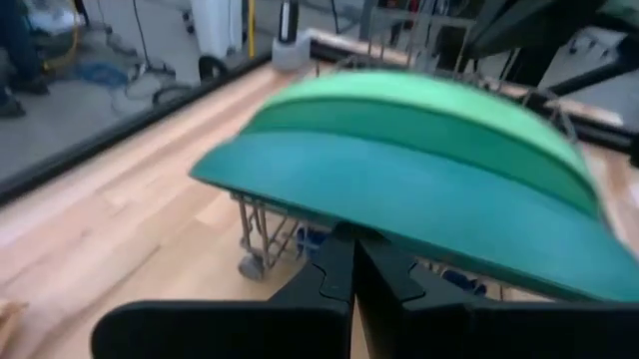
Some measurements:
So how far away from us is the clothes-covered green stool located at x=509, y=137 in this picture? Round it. No clothes-covered green stool in view
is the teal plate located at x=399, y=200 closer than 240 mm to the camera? Yep
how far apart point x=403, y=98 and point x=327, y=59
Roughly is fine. About 668 mm
